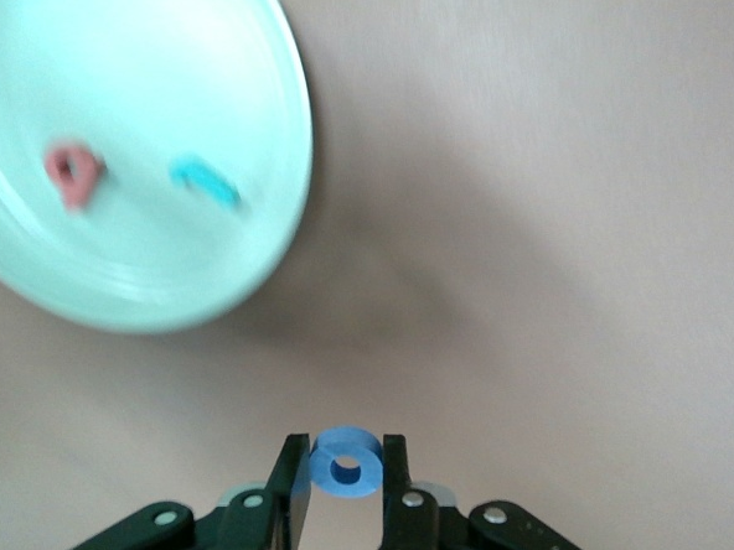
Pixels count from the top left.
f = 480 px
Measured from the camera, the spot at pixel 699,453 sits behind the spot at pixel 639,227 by 3.6 centimetres.
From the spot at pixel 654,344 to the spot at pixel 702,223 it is 6.4 centimetres.
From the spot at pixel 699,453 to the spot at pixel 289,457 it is 24.0 centimetres.
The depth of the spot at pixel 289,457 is 14.2 centimetres.
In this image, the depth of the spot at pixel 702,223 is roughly 21.7 centimetres.
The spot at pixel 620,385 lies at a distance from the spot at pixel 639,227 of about 8.6 centimetres.
